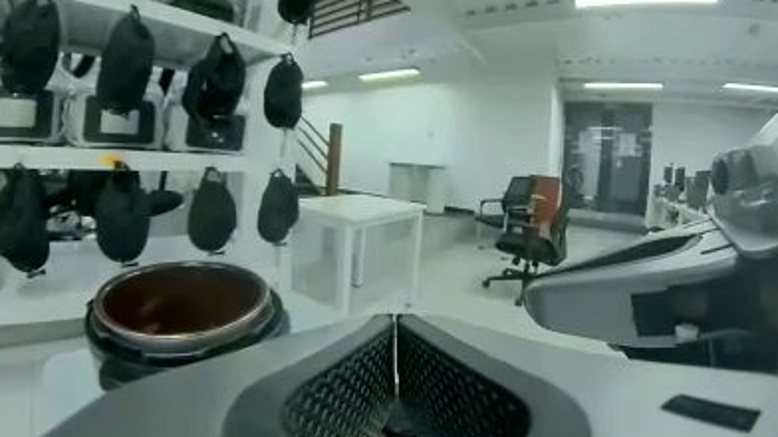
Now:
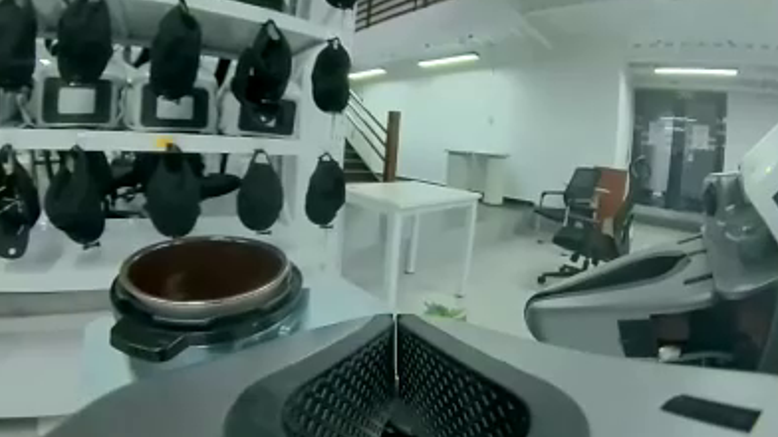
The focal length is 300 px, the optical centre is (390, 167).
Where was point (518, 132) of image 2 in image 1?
[457, 143]
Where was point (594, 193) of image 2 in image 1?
[530, 200]
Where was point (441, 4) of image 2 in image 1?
[383, 20]
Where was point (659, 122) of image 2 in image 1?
[589, 131]
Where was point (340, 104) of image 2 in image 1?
[292, 119]
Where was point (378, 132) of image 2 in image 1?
[319, 144]
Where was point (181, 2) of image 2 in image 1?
[134, 10]
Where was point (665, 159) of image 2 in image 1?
[595, 166]
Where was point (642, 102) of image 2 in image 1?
[571, 113]
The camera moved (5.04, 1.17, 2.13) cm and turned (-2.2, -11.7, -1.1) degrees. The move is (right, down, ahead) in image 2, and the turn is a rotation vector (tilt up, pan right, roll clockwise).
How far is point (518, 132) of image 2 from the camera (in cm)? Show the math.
Match in image 1: (457, 143)
Lens distortion: small
Corrected for the turn = (457, 143) rotated by (2.2, 11.7, 1.1) degrees = (526, 131)
Shift in x = 526 - 518 = 8 px, too small to triangulate
Depth by eye ≈ 418.5 cm
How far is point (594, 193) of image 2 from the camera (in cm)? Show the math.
Match in image 1: (530, 200)
Lens distortion: too large to triangulate
Depth by eye ≈ 312.9 cm
